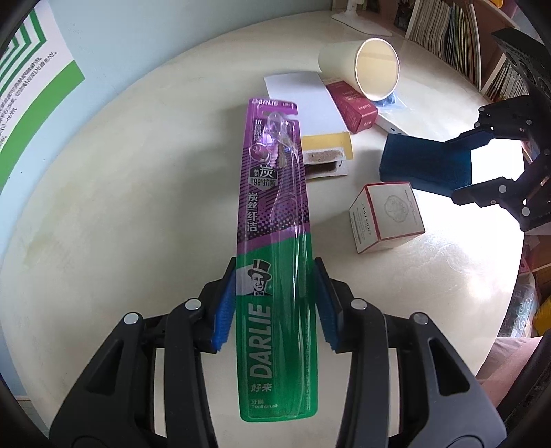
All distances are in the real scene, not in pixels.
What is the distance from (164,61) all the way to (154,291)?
1.313 ft

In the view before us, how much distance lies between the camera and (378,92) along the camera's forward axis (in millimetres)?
195

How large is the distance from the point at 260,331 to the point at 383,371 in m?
0.062

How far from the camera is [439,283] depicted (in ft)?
0.481

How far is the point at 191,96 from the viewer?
0.763 feet

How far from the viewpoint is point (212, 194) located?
180 mm

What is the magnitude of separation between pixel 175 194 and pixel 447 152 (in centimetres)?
24.6

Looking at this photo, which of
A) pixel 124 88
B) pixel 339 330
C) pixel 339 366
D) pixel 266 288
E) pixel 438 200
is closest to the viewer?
pixel 339 330

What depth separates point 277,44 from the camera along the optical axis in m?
0.285

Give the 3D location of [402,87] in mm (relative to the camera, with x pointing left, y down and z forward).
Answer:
(-195, -201, 244)

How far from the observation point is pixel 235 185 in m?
0.183

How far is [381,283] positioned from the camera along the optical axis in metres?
0.151

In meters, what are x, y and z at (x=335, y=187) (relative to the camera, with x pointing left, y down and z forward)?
(-0.052, -0.025, 0.180)

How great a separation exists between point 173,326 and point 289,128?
13.3cm

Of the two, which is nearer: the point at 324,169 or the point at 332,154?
the point at 332,154

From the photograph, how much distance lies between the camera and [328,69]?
216 mm

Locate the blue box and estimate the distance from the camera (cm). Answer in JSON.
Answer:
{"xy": [419, 161], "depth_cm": 14.4}

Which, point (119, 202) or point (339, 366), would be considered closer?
point (339, 366)
